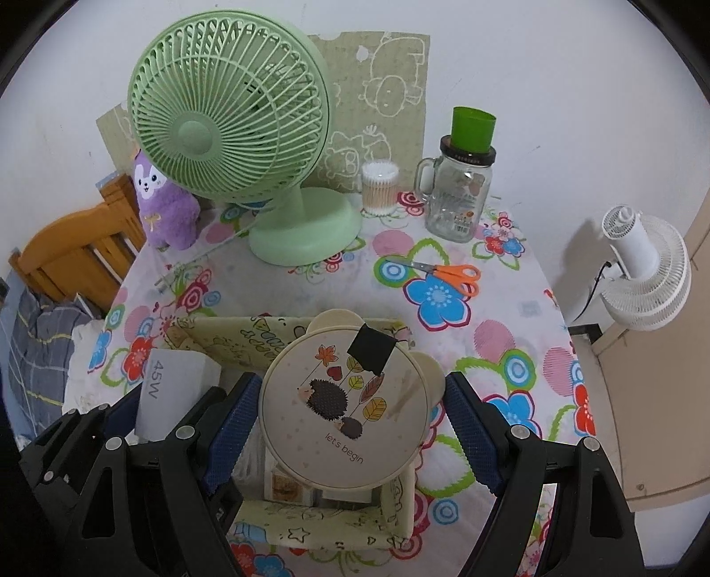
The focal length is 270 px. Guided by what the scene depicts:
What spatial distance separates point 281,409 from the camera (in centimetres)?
10.7

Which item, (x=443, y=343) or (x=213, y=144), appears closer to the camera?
(x=213, y=144)

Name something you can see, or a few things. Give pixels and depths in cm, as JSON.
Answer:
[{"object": "round hedgehog tin", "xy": [344, 409], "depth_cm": 10.7}]

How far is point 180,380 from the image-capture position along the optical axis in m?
0.12

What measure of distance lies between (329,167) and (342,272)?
0.684 feet

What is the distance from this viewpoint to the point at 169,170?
21.7 cm

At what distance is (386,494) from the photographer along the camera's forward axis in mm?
155

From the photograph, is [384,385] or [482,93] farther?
[482,93]

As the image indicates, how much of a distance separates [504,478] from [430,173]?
0.37 metres

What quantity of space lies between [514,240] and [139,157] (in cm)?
63.5

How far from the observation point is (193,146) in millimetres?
174

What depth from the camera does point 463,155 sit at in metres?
0.26

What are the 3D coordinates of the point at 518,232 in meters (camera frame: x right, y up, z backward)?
(0.273, 0.117, -0.382)

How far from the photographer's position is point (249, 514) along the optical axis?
0.13 meters

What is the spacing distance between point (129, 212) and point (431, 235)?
1.898ft

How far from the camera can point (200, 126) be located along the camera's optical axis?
15.8 centimetres

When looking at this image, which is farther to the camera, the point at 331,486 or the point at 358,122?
the point at 358,122

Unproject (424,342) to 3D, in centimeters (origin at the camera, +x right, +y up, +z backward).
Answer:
(7.7, -4.2, -28.5)
